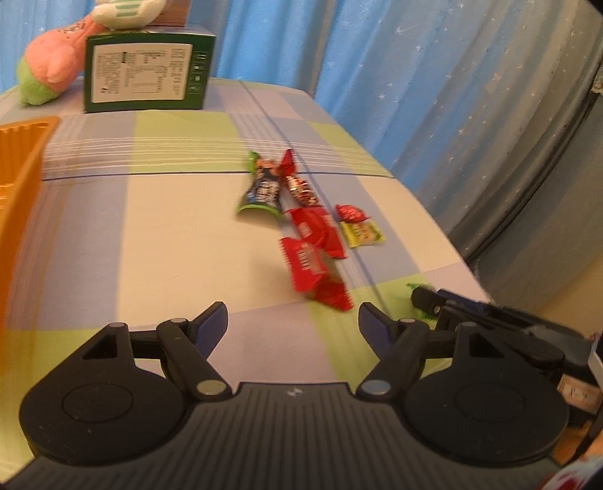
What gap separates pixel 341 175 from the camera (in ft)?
1.260

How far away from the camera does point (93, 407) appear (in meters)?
0.043

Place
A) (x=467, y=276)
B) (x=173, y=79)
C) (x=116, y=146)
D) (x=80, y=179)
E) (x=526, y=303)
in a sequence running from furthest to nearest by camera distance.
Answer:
(x=526, y=303) → (x=173, y=79) → (x=467, y=276) → (x=116, y=146) → (x=80, y=179)

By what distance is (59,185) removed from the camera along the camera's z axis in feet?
0.711

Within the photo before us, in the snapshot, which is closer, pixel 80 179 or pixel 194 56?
pixel 80 179

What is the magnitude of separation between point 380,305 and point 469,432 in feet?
0.693

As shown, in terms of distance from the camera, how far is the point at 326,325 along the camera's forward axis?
214 millimetres

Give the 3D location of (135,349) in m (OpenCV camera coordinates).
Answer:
(-0.056, 0.039, 0.082)

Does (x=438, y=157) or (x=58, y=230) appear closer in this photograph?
(x=58, y=230)

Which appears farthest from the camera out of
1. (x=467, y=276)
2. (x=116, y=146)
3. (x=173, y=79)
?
(x=173, y=79)

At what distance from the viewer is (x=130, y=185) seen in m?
0.251

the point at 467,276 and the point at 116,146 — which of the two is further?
the point at 467,276

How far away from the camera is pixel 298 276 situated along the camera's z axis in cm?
19.5

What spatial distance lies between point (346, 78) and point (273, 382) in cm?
79.9

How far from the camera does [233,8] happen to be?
0.494 m

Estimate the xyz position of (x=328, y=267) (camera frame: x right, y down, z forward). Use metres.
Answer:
(0.025, 0.021, 0.206)

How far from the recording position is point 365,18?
1.850ft

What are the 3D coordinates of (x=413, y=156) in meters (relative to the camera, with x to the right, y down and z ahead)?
(0.428, -0.295, 0.914)

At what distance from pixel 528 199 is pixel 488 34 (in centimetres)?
69.9

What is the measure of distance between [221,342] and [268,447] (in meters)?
0.148

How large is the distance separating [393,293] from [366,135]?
26.29 inches

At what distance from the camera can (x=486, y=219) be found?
104.6 centimetres

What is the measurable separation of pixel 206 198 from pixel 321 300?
5.89 inches
